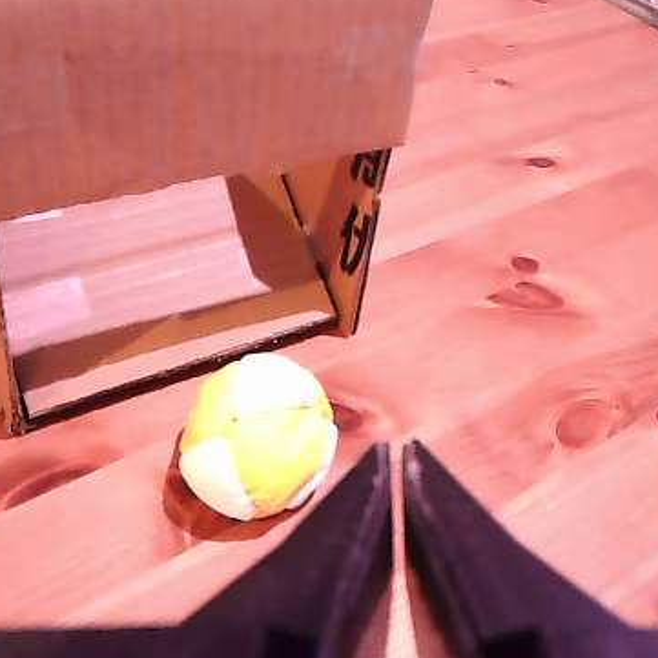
When the tower is dragged toward the photo's centre, which side of it leads, right or left?
A: right
B: left
A
With y pointing up, when moving the mouse from the footbag to the tower, is the vertical offset positive or negative?
A: positive
B: negative
A
Suppose the right side of the image were blacked out. Would the tower be hidden?
A: yes
B: no
B
